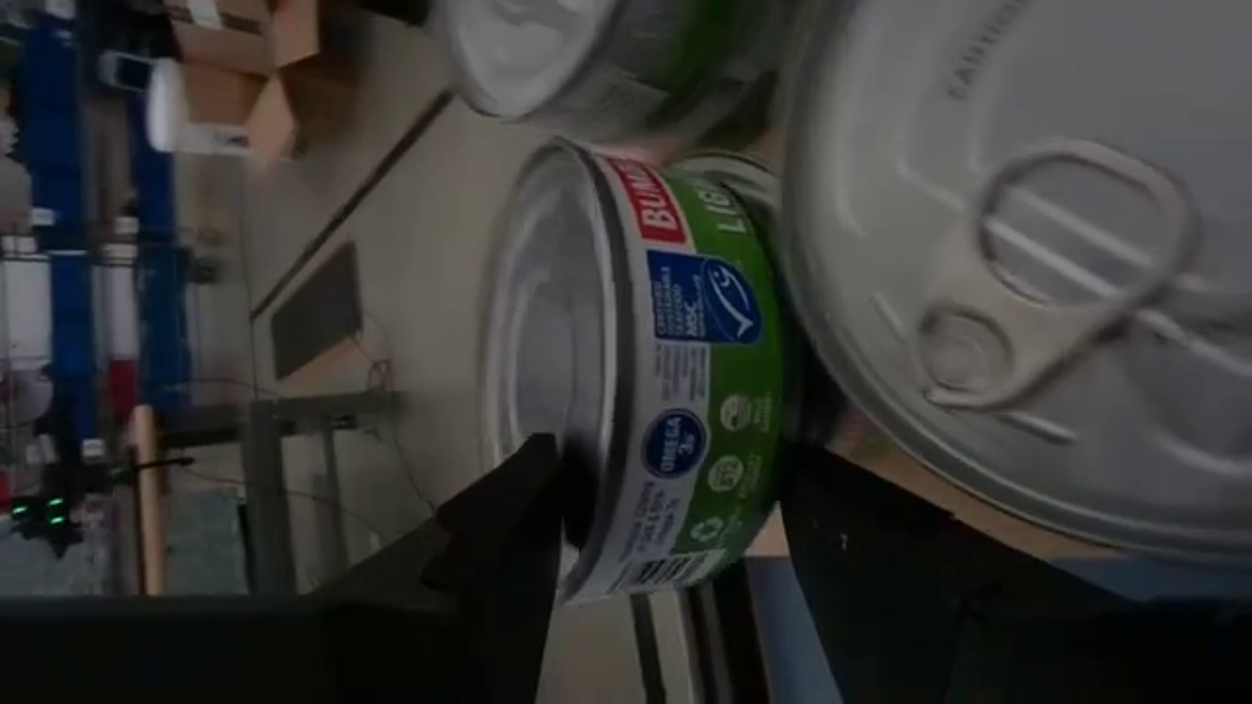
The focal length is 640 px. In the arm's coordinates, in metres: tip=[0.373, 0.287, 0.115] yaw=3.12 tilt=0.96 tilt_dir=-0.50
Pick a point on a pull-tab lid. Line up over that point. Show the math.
Pull-tab lid: at (1035, 255)
Spot straight below the gripper: (708, 465)
Offset right in the picture ≈ 0.052 m
Offset up in the picture ≈ 0.029 m
Picture right, in the arm's axes = (cos(yaw), sin(yaw)) = (cos(3.12), sin(3.12)) = (-1.000, 0.022)
Picture up, in the arm's axes = (-sin(yaw), cos(yaw)) = (-0.022, -1.000)
Move = offset right × picture right + offset up × picture up = 0.052 × (-1.000, 0.022) + 0.029 × (-0.022, -1.000) = (-0.053, -0.028) m
New position = tip + move = (0.373, 0.287) + (-0.053, -0.028) = (0.320, 0.259) m
Distance to move = √((-0.053)² + (-0.028)²) = 0.060 m
Lined up before moving (within 0.02 m)? 0.060 ≥ 0.02, so no
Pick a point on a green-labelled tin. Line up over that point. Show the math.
Green-labelled tin: at (673, 372)
Spot straight below the gripper: (708, 465)
Offset right in the picture ≈ 0.013 m, ignoring height (the point only appears left of the landing spot because of the viewpoint)
Offset up in the picture ≈ 0.016 m
Picture right, in the arm's axes = (cos(yaw), sin(yaw)) = (cos(3.12), sin(3.12)) = (-1.000, 0.022)
Picture up, in the arm's axes = (-sin(yaw), cos(yaw)) = (-0.022, -1.000)
Move = offset right × picture right + offset up × picture up = 0.013 × (-1.000, 0.022) + 0.016 × (-0.022, -1.000) = (-0.013, -0.016) m
New position = tip + move = (0.373, 0.287) + (-0.013, -0.016) = (0.360, 0.271) m
Distance to move = √((-0.013)² + (-0.016)²) = 0.021 m
Lined up before moving (within 0.02 m)? 0.021 ≥ 0.02, so no
